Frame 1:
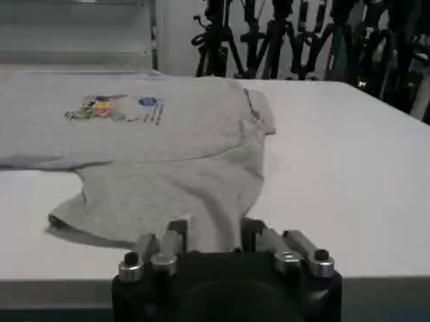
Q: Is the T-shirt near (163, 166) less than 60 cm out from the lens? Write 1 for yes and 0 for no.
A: 1
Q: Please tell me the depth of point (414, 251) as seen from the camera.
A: The camera is 22.2 cm from point (414, 251).
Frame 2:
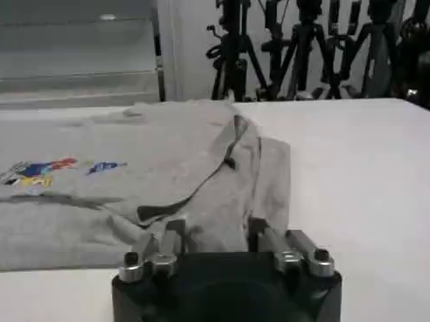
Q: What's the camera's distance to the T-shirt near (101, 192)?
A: Its depth is about 25.4 cm.
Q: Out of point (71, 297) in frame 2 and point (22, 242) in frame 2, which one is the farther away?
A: Point (22, 242) in frame 2 is deeper.
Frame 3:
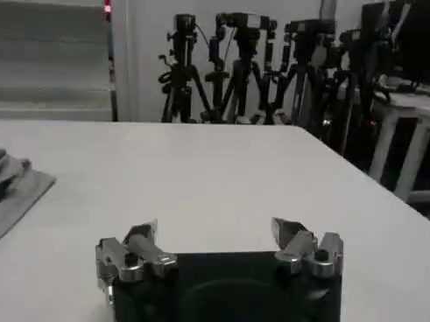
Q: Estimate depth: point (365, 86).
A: That's 121.1 cm.
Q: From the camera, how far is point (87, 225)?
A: Its depth is about 30.9 cm.
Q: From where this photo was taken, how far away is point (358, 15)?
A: Maybe 169.6 cm.
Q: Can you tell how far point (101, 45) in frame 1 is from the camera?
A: Close to 132.7 cm.
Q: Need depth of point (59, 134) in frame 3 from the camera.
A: 57.8 cm or so.
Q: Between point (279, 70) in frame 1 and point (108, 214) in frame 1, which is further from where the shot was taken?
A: Point (279, 70) in frame 1 is deeper.
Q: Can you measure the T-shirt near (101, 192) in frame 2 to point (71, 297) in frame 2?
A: Somewhere around 10.2 cm.
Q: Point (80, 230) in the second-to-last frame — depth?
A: 21.7 cm from the camera.
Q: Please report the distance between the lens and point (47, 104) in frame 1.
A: Roughly 48.8 cm from the viewpoint.
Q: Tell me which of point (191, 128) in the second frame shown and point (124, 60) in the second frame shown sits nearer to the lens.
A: Point (191, 128) in the second frame shown, it seems.
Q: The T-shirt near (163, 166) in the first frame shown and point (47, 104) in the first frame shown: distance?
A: Roughly 30.0 cm in a straight line.
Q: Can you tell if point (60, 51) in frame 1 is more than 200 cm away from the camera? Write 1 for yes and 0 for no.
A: 0
